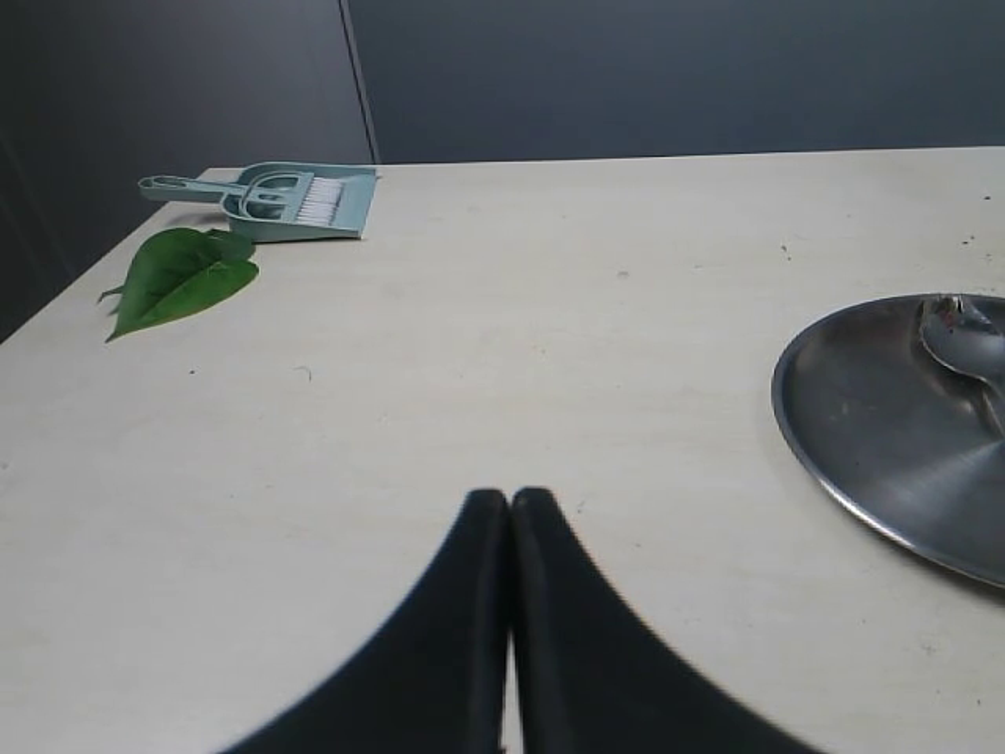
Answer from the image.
Query: In the real world, how wide is the green leaf @ (182, 270)? Tell me briefly.
Result: Approximately 9.5 centimeters.
Query: I'd like to know the distance between the green leaf @ (182, 270) and the small dustpan @ (277, 200). Tell me briefly.
Result: approx 10.8 centimeters
Query: What's farther from the viewpoint: the small dustpan or the plate? Answer in a sentence.
Result: I'd go with the small dustpan.
